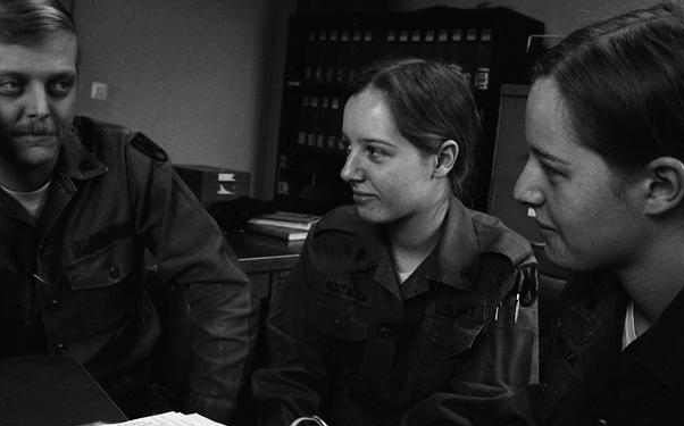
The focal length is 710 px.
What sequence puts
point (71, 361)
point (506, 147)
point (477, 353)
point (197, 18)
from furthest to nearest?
point (197, 18) > point (506, 147) > point (477, 353) > point (71, 361)

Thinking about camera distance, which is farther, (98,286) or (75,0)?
(75,0)

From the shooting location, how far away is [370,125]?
142 centimetres

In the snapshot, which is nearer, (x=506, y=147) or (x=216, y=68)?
(x=506, y=147)

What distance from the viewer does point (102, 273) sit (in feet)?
4.69

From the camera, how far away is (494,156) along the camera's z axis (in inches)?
135

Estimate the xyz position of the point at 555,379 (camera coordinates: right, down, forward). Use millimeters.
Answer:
(303, 238, 1002)

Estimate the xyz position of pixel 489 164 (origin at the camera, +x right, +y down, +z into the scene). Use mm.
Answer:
(729, -240, 3548)

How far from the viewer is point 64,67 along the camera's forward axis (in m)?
1.32

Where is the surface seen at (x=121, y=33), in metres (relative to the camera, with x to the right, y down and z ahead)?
(-1.26, -1.02, 4.05)

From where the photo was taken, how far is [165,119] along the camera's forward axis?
4323 millimetres

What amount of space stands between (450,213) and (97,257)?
720 millimetres

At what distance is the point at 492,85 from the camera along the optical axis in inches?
137

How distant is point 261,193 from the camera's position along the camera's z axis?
4.97 meters

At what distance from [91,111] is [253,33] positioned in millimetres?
1297

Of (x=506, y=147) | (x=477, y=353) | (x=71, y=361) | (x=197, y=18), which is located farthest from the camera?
(x=197, y=18)

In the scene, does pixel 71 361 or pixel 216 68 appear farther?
pixel 216 68

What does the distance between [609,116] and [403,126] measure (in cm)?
61

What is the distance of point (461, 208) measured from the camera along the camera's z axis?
4.73 ft

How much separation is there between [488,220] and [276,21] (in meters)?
3.76

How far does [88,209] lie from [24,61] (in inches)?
12.2

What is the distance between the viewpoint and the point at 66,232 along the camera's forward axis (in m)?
1.41

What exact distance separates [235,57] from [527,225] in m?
2.39
